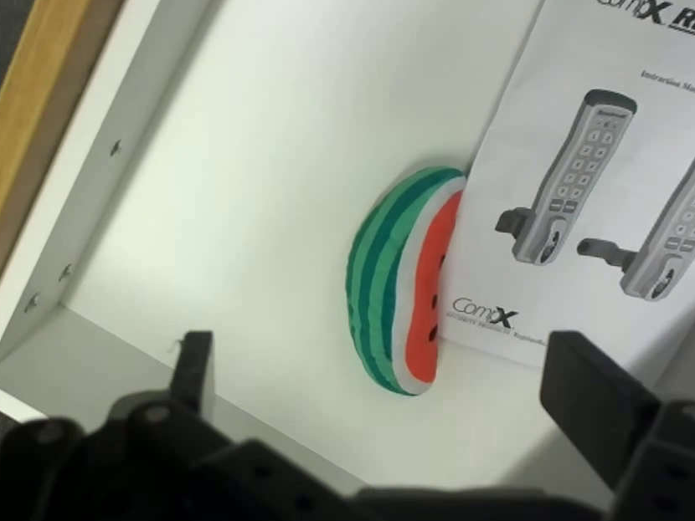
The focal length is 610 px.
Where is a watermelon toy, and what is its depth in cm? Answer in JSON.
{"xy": [406, 229], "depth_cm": 30.1}
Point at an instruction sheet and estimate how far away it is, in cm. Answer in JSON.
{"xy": [629, 183], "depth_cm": 31.8}
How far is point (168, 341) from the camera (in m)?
0.410
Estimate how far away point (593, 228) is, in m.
0.331
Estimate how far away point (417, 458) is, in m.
0.418
